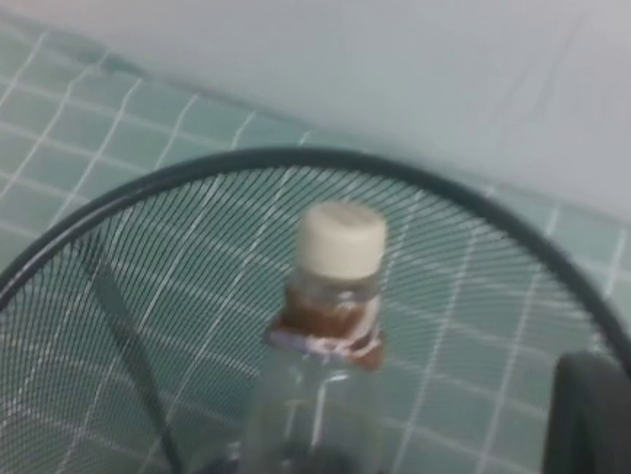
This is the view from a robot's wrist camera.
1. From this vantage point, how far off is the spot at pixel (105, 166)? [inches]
27.7 in.
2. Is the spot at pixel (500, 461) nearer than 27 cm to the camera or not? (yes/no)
No.
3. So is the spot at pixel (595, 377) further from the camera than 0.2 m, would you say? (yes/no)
No.
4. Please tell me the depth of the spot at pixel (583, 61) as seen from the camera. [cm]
56.4 cm.
